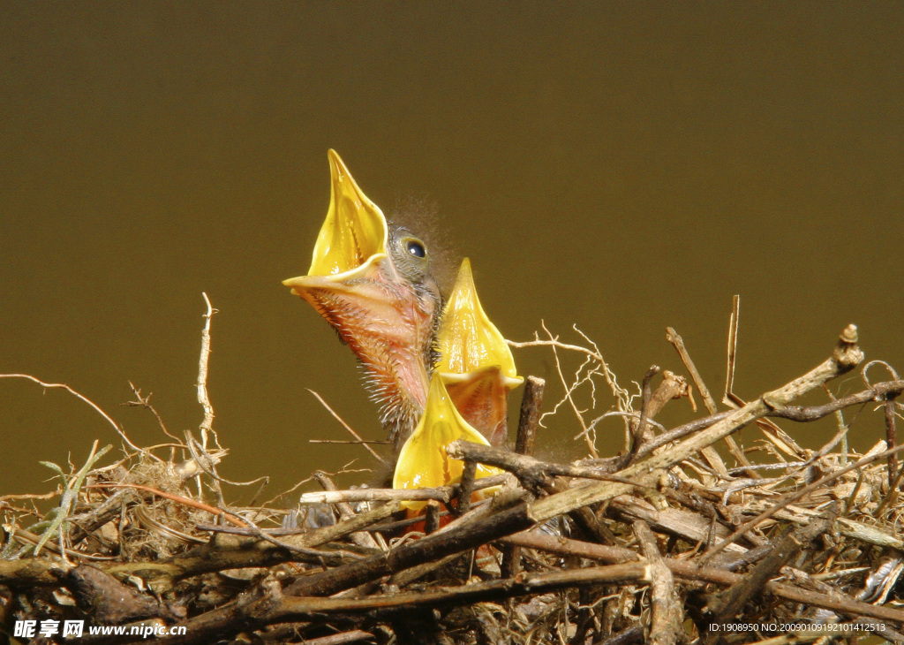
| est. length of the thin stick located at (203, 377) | 0.035 m |
